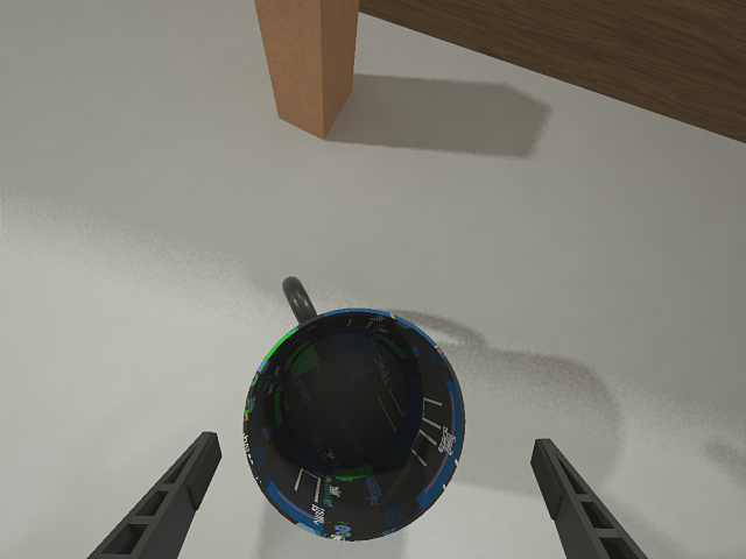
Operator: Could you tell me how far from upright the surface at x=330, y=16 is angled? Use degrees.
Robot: 0°
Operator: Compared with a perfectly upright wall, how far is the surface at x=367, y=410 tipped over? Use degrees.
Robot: 90°
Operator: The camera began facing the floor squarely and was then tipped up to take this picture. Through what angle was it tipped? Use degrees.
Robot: 13°
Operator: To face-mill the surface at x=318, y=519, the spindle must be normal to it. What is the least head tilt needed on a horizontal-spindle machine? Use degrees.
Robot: 0°
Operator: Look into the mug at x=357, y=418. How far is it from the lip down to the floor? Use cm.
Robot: 11 centimeters
